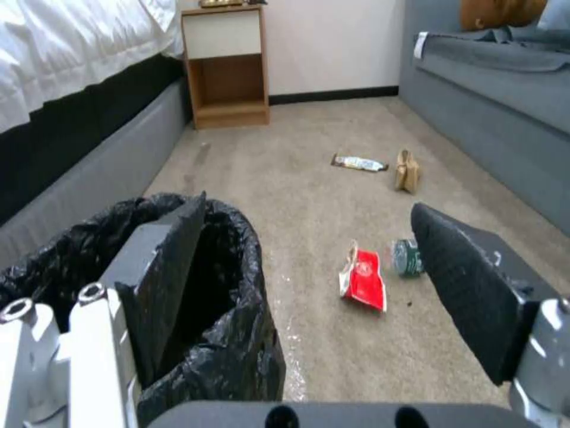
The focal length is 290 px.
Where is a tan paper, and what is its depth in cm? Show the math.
Pixel: (407, 165)
Opposite edges: (396, 170), (419, 172)
Size in the image = sqrt((419 - 396)**2 + (172 - 170)**2) = 23 px
Real size ~ 7.9 cm
Distance = focal length * real size / size in the image = 290 * 7.9 / 23 = 99.6 cm
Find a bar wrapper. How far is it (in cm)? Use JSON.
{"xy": [361, 280], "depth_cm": 62.9}
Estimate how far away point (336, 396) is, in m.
0.49
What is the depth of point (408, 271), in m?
0.66
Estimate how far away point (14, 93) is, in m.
0.50
